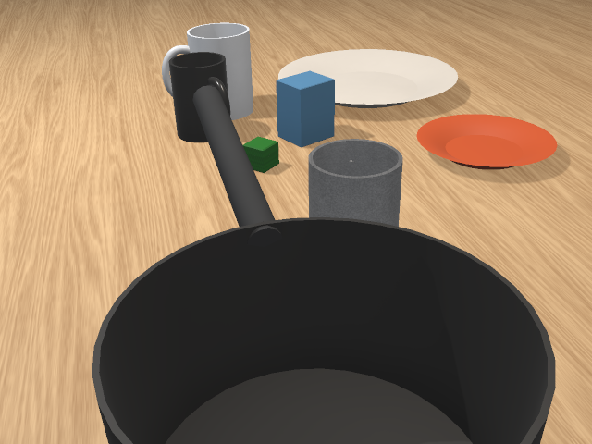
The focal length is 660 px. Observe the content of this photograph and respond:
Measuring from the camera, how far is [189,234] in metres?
0.60

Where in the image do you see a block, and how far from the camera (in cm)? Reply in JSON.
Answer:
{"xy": [305, 108], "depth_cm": 73.8}

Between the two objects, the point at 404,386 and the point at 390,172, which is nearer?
the point at 404,386

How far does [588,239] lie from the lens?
0.58 metres

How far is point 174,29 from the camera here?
1.26 m

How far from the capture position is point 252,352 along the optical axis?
419 mm

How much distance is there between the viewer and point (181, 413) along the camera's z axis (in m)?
0.39

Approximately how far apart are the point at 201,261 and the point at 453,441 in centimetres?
17.7

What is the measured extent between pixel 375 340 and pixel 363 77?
2.022 feet

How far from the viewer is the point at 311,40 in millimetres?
1159

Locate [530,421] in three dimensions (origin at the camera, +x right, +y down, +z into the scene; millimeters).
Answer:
(104, 89, 299)

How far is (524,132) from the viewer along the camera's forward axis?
750mm

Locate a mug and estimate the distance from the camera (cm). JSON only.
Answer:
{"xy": [188, 86], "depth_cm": 74.3}

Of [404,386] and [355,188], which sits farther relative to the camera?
[355,188]

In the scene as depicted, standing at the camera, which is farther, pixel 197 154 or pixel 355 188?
pixel 197 154

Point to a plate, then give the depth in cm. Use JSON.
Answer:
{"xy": [487, 141], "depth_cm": 75.2}

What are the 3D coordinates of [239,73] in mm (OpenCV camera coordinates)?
(-70, -183, 814)

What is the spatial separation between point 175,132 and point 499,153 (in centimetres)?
37.8

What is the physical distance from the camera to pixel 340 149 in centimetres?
50.4

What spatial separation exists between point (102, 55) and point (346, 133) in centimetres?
53.6
